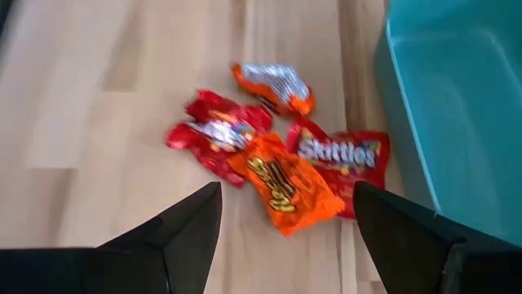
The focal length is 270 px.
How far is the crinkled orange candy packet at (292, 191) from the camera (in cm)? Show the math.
Physical size ≈ 7.3 cm
Edge pixels: (251, 141), (316, 221)
Size in pixels = √((316 - 251)² + (221 - 141)²) = 103 px
Distance from the camera = focal length · physical size / size in pixels = 270 · 7.3 / 103 = 19.1 cm
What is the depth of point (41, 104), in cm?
23.1
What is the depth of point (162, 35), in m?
0.25
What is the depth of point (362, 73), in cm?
23.1
